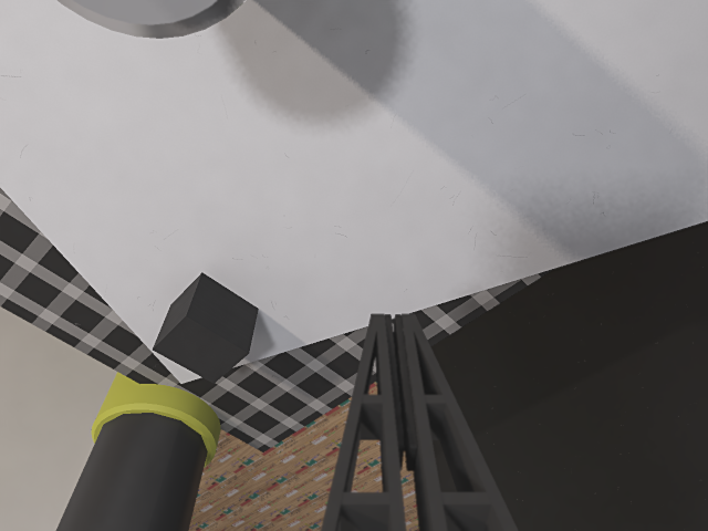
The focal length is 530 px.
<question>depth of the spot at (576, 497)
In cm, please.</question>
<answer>49.0 cm</answer>
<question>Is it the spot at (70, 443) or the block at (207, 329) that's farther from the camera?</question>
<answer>the spot at (70, 443)</answer>
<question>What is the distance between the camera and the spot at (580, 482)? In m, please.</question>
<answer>0.496 m</answer>
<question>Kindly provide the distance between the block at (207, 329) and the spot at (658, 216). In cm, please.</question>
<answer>26.0 cm</answer>
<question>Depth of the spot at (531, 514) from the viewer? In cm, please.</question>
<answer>51.1 cm</answer>
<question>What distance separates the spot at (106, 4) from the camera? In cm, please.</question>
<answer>12.1 cm</answer>
